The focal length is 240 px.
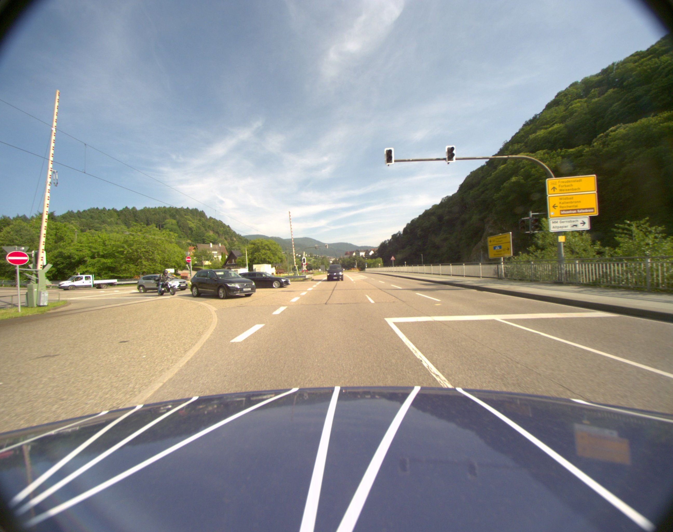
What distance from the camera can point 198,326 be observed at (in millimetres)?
7122

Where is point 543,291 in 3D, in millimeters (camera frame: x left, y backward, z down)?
(-9918, -11414, 1110)

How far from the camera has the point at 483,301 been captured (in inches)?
426

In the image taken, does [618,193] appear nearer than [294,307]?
No

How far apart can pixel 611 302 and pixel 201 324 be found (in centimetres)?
1379

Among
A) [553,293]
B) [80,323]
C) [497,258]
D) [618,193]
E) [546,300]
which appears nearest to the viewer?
[80,323]

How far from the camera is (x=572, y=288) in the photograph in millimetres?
10882

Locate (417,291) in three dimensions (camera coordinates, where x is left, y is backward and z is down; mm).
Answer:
(-5546, -16522, 1579)

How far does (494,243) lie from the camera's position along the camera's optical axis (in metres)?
16.2

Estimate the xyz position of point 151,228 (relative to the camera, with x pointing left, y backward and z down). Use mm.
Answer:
(37961, -48117, -8122)

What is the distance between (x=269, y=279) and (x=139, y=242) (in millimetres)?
39020

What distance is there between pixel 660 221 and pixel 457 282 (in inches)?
2698

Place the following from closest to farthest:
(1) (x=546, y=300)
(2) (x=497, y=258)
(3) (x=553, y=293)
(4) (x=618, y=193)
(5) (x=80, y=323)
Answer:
(5) (x=80, y=323), (1) (x=546, y=300), (3) (x=553, y=293), (2) (x=497, y=258), (4) (x=618, y=193)

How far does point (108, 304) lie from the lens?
1402 cm

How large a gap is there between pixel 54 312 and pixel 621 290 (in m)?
23.7

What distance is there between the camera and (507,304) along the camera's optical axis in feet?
32.6

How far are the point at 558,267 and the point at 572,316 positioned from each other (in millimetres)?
7661

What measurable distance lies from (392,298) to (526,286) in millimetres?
7812

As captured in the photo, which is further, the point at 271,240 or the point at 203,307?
the point at 271,240

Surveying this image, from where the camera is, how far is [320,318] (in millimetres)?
7736

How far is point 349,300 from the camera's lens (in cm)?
1319

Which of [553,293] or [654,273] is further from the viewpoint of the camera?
[553,293]

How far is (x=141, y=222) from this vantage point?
45239mm
